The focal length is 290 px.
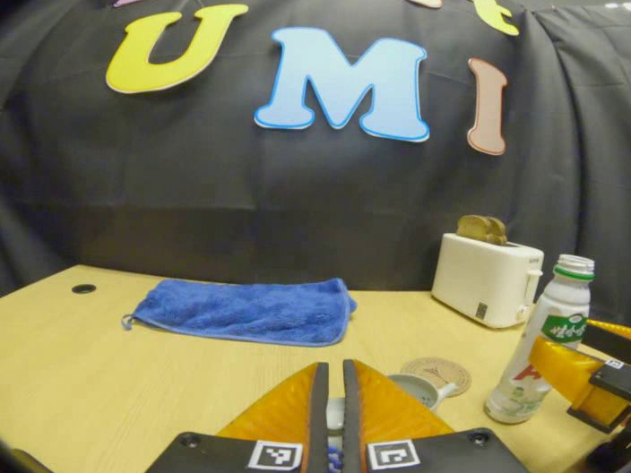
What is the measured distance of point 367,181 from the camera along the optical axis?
613 mm

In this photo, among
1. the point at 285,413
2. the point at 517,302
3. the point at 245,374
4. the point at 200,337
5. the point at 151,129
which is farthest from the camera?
the point at 151,129

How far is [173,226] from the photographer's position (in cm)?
59.2

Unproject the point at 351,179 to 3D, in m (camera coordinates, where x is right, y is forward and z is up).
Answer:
(0.079, 0.610, 0.143)

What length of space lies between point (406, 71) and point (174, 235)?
720 millimetres

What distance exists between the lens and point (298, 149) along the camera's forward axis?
0.593m

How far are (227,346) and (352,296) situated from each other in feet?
1.077

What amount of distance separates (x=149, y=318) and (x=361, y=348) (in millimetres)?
343

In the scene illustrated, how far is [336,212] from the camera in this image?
62.0 centimetres

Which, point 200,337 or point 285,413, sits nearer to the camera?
point 285,413

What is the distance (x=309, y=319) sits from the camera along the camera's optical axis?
17.54 inches

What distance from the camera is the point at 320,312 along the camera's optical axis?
458 millimetres

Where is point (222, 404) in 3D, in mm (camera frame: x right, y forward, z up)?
(-105, 249, -208)

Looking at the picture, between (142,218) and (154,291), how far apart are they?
24.5 cm

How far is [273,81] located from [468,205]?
1.946 feet

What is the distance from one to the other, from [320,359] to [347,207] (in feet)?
1.232

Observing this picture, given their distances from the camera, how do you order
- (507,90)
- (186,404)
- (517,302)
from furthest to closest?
1. (507,90)
2. (517,302)
3. (186,404)

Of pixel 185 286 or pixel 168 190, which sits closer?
pixel 185 286

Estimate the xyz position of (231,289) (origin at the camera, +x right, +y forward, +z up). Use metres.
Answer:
(-0.158, 0.507, -0.113)

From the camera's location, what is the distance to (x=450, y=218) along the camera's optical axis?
2.129ft

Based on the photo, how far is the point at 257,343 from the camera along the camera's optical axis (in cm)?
39.7

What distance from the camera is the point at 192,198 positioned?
1.916 ft
